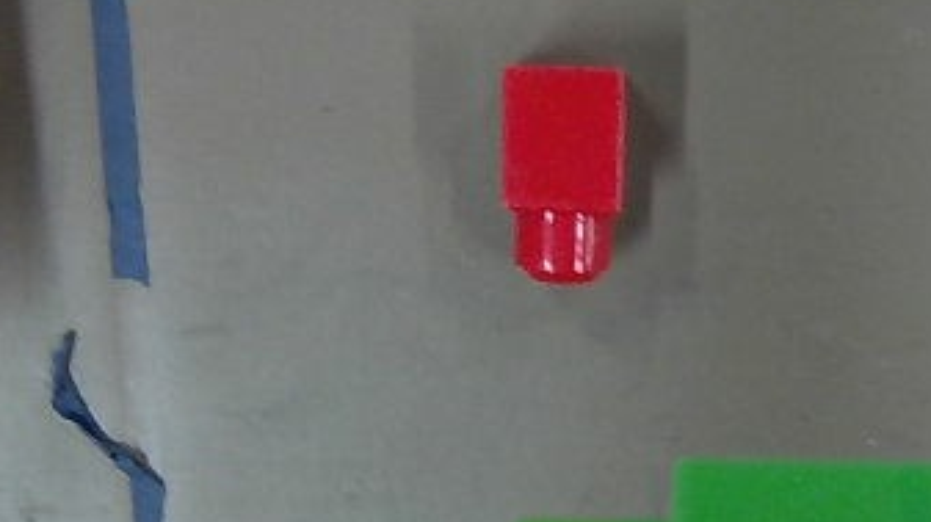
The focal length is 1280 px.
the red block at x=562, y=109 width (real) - 1.2 inches
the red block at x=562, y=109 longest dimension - 2.2 inches
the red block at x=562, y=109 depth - 12.8 inches
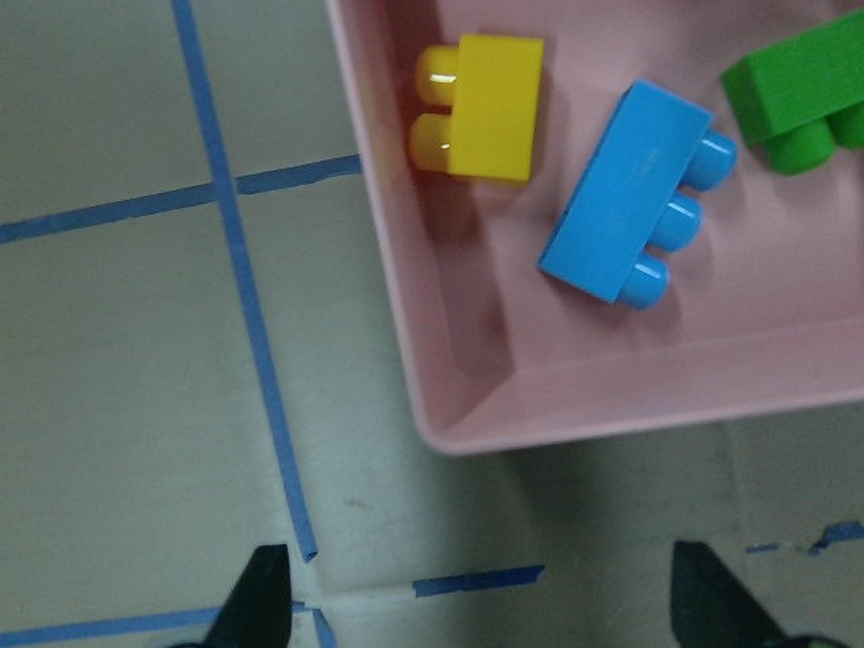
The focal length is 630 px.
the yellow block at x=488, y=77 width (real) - 2.2 inches
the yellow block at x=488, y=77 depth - 11.3 inches
